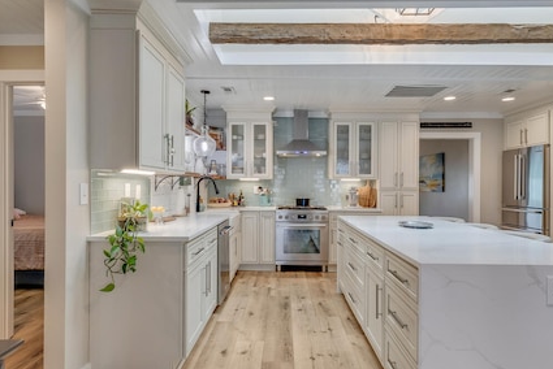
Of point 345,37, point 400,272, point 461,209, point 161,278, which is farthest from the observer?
point 461,209

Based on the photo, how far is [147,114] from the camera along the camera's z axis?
99.5 inches

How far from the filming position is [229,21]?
304 centimetres

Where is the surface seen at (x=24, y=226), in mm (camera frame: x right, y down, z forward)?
(-3165, 533, 4648)

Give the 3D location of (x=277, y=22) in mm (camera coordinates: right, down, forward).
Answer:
(11, -1347, 3110)

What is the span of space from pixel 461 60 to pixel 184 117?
2.66m

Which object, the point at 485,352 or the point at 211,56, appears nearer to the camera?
the point at 485,352

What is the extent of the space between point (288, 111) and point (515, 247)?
4.20 meters

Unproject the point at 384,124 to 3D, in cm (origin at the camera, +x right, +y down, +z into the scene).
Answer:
(162, -90, 556)

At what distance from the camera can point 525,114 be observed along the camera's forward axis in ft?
17.5

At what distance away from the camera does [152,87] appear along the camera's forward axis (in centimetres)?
263

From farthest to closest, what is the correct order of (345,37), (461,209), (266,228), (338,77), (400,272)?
1. (461,209)
2. (266,228)
3. (338,77)
4. (345,37)
5. (400,272)

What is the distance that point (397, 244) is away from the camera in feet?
7.01

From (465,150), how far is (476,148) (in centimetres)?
160

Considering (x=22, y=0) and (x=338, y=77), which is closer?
(x=22, y=0)

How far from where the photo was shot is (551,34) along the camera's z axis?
2.94m

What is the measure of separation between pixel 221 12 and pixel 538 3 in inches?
86.1

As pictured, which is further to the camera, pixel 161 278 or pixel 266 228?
pixel 266 228

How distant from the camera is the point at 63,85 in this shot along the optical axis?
2.15 metres

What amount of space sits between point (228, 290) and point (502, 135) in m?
4.83

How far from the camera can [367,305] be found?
277 cm

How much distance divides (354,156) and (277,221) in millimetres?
1521

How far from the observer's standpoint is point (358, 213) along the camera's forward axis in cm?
535
